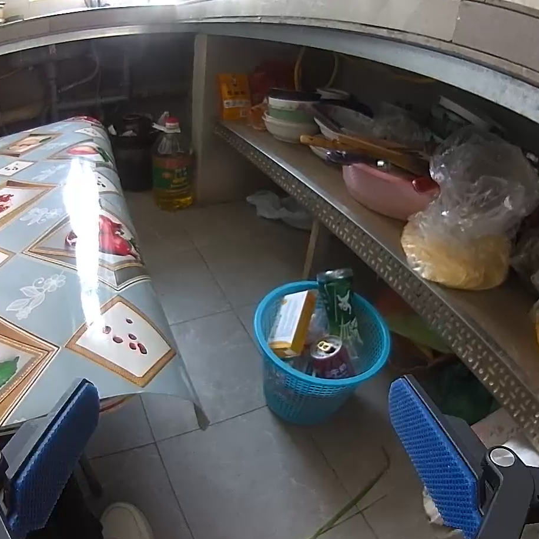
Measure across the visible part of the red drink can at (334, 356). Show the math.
Physical size ~ 6.6 cm
Edges: (310, 359), (348, 355)
Size in pixels = sqrt((348 - 310)**2 + (359 - 355)**2) = 38 px
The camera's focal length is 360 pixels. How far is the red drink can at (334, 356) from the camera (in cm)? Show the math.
Distance = focal length * physical size / size in pixels = 360 * 6.6 / 38 = 62.5 cm
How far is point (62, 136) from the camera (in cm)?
60.8
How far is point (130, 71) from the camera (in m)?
1.327
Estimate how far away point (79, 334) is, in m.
0.235
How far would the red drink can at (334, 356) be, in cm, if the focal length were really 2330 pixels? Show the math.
Distance = focal length * physical size / size in pixels = 2330 * 6.6 / 38 = 404.7 cm
